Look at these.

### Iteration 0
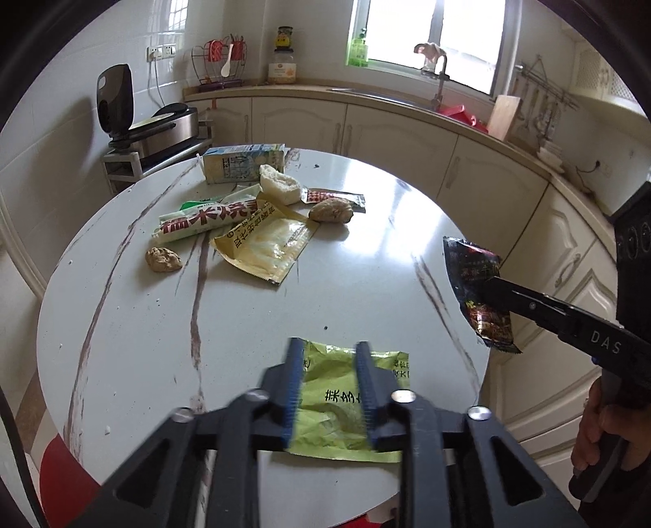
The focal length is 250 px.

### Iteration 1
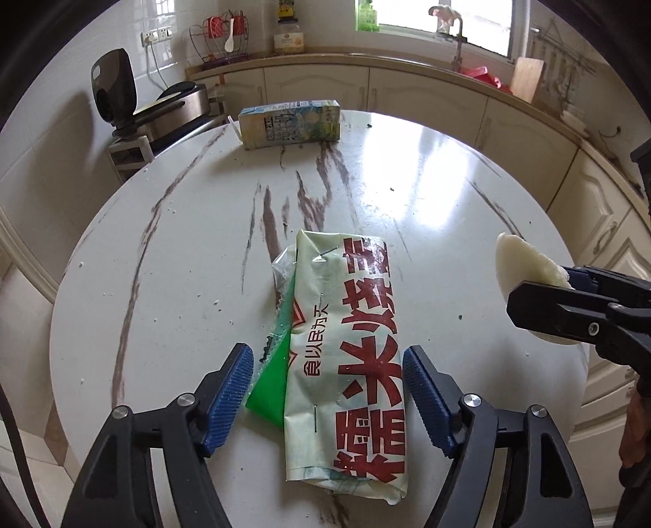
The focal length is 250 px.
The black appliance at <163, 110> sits 58.6 cm from the camera.
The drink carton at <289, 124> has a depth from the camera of 28.4 cm.
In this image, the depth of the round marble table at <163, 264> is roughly 19.2 cm.
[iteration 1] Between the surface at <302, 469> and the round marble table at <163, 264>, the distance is 19.2 cm.
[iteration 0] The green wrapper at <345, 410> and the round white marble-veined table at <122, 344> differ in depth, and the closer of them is the green wrapper.
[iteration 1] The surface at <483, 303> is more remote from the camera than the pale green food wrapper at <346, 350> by 5.9 cm.
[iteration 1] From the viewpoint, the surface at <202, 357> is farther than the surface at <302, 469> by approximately 5.8 cm.
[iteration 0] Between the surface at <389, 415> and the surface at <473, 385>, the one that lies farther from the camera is the surface at <473, 385>.
